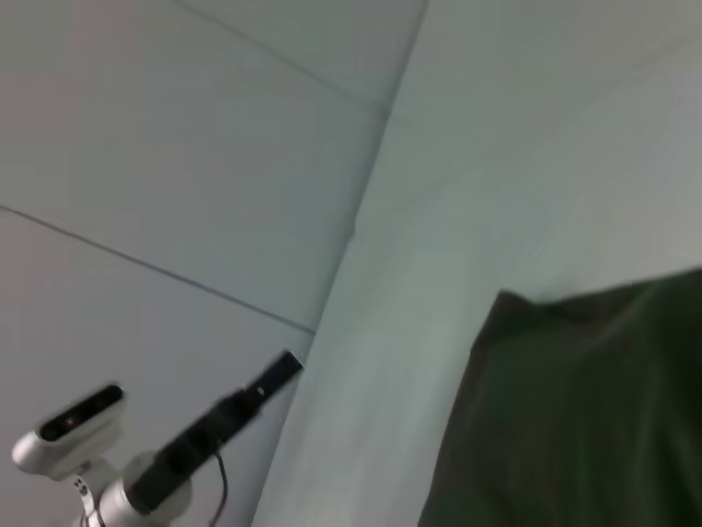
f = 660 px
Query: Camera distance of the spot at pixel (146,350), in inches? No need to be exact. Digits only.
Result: 37
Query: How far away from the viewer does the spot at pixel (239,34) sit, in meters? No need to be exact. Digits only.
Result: 1.04
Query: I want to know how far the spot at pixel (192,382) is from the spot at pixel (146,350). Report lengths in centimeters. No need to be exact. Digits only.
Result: 8
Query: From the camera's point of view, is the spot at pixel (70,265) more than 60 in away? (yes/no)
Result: No.
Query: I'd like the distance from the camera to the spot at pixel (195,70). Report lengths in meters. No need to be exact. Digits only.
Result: 1.01
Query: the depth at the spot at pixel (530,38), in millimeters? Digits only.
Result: 713
